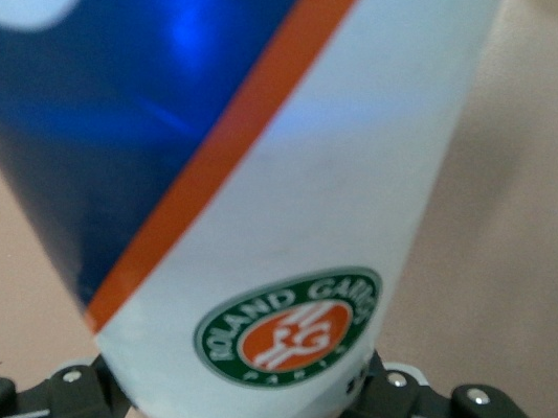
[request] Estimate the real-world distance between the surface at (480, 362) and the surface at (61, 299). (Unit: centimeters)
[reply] approx. 23.2 centimeters
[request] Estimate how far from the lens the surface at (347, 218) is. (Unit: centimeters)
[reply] approx. 5.8 centimeters
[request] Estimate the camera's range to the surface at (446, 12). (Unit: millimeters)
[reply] approx. 196 millimeters
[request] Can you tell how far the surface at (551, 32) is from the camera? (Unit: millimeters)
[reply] approx. 321 millimeters
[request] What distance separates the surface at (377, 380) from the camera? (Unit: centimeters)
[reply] approx. 11.6 centimeters
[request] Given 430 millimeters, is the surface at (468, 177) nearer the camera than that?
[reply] yes
